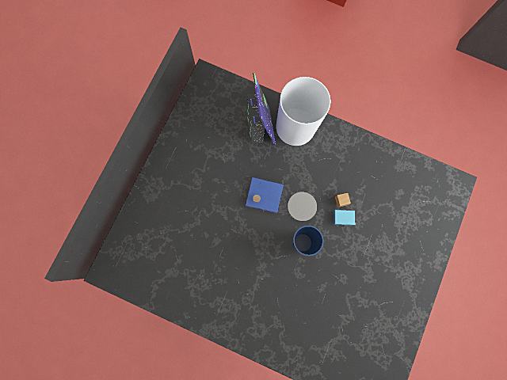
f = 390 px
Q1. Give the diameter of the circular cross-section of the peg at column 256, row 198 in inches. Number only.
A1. 0.9

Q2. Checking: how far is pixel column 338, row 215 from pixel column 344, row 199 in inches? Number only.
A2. 2.0

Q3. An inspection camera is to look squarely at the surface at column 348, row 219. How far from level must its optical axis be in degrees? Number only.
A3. 89

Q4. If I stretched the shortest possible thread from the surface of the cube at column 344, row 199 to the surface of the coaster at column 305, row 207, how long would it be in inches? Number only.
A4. 2.3

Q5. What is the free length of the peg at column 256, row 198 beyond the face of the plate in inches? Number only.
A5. 0.3

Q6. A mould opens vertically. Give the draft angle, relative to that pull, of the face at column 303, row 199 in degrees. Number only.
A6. 90

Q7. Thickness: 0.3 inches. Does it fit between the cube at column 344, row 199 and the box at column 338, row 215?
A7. Yes.

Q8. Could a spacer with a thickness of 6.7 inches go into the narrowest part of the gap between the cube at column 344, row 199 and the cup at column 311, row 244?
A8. No.

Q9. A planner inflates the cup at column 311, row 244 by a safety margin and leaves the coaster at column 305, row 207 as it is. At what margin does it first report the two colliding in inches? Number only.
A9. 1.4

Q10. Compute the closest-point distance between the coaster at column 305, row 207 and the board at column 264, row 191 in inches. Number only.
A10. 1.0

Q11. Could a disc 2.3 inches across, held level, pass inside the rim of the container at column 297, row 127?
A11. Yes.

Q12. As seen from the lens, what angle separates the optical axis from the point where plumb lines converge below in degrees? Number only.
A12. 11

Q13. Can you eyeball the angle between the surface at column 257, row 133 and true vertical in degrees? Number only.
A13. 0

